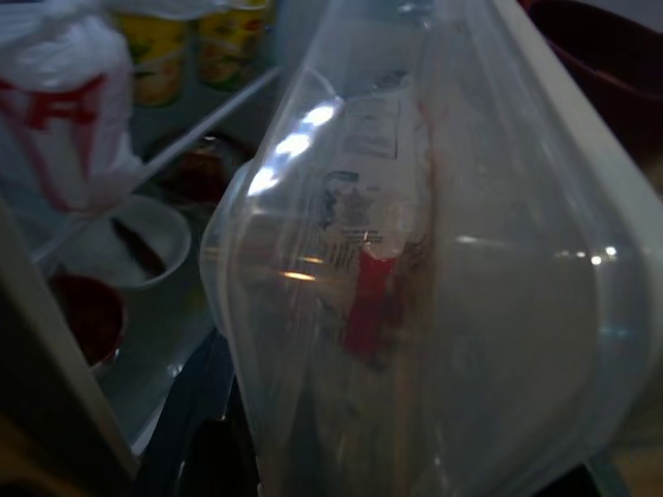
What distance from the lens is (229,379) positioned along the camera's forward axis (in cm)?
7.0

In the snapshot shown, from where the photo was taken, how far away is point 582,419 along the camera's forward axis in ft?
0.316

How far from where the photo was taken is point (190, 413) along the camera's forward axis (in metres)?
0.066

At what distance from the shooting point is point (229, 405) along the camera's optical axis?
68 mm

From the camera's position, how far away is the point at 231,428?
0.226 feet

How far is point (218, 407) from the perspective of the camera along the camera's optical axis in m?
0.067

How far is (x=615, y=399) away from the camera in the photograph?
94 millimetres

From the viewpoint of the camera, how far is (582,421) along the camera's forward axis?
9.7 cm

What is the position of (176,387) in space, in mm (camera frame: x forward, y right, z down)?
(68, -26, 23)
